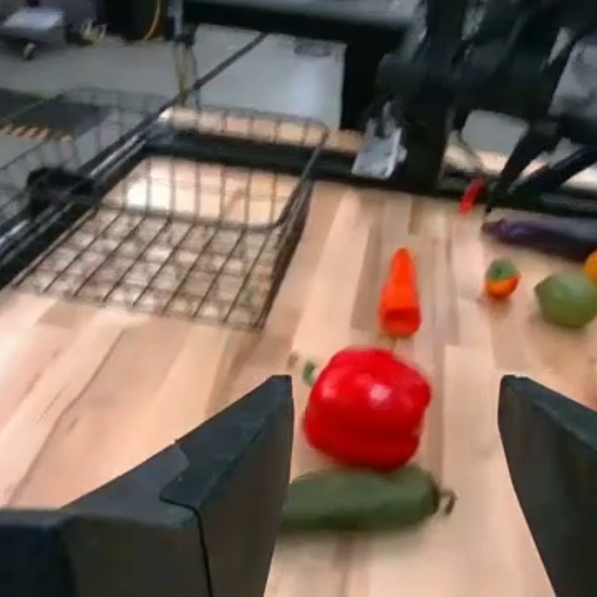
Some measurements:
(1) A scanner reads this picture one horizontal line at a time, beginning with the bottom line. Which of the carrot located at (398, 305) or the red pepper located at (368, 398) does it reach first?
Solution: the red pepper
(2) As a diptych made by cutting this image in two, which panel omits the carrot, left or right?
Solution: left
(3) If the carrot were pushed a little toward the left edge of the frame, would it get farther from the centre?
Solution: no
